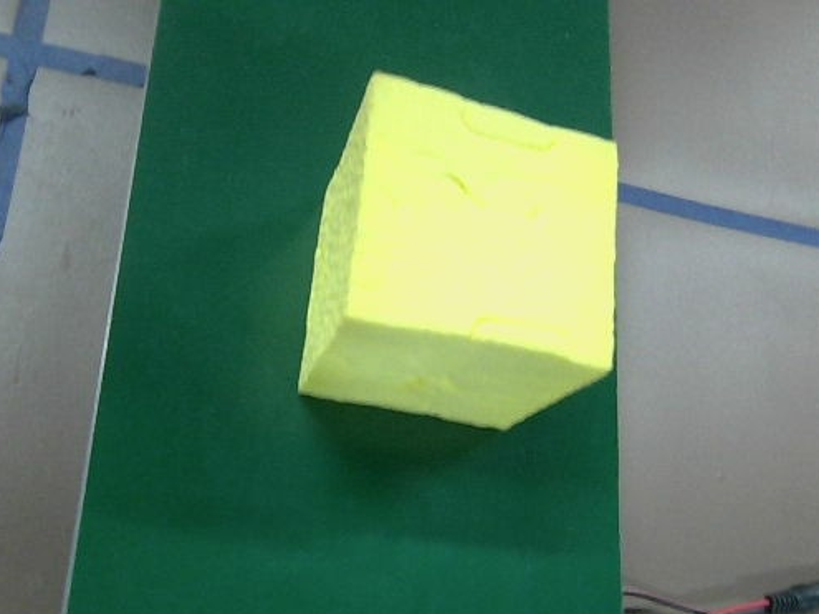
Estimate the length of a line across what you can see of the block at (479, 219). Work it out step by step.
Actual size ≈ 8.3 cm
Opposite edges: (443, 419), (500, 109)
Size in pixels = √((500 - 443)² + (419 - 109)²) = 315 px
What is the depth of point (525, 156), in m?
0.174
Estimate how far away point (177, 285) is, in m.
0.208
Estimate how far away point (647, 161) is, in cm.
35.9
